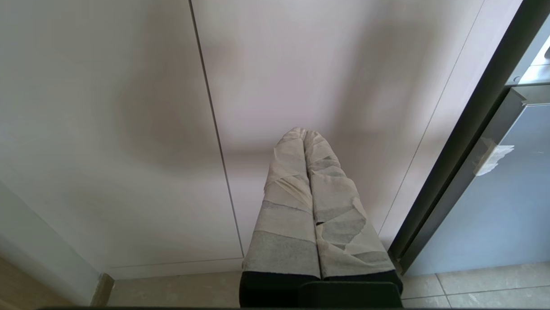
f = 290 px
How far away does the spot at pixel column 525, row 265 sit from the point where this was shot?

112.0 cm

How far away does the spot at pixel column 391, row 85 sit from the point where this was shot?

57.0 cm

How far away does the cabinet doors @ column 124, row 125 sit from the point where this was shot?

56.5 cm

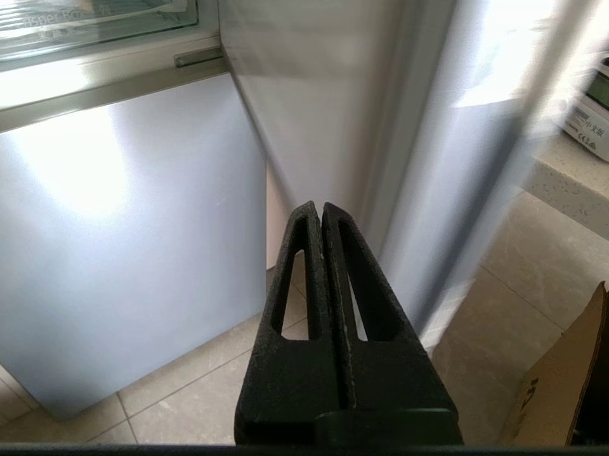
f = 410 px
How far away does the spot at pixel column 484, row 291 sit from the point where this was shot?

136.9 cm

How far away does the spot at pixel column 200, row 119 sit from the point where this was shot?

70.6 cm

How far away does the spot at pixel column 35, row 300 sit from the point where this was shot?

72.3 cm

